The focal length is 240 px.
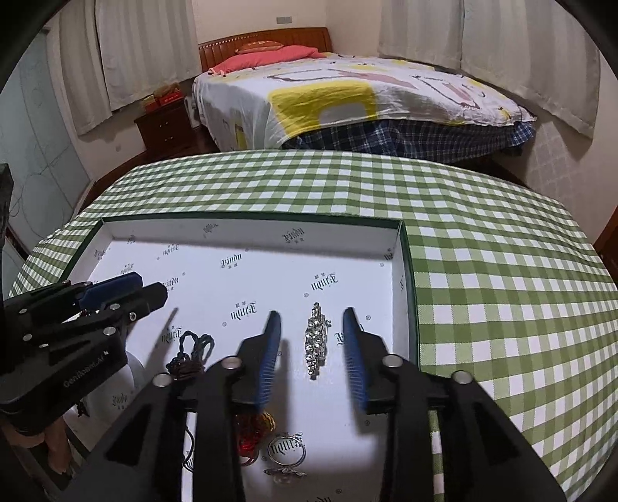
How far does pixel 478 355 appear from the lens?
0.120m

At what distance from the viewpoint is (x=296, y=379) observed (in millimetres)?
125

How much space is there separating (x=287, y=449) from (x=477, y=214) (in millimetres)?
288

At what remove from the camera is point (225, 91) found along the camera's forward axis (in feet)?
1.816

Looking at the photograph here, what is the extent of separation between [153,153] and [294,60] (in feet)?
4.677

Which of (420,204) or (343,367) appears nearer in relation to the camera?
(343,367)

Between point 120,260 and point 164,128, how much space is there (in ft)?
6.490

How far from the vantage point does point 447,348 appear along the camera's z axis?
0.128 metres

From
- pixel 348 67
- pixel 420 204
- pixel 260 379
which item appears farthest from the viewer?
pixel 348 67

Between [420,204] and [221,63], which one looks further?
[221,63]

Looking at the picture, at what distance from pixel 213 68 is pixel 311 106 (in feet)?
6.358

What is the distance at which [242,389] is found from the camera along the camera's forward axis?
6.8cm

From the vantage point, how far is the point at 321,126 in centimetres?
38.6

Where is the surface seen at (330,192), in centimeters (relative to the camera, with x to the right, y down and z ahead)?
(2.1, -7.6, 26.4)

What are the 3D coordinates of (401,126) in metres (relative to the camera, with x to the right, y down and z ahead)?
(0.203, -0.300, 0.450)

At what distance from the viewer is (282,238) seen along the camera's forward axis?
181 millimetres

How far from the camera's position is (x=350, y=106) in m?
0.384

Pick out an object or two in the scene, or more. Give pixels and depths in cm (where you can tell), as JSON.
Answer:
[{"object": "silver ring", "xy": [287, 449]}, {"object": "dark cord", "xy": [191, 351]}, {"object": "rhinestone bar brooch", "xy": [315, 339], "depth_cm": 13.9}]
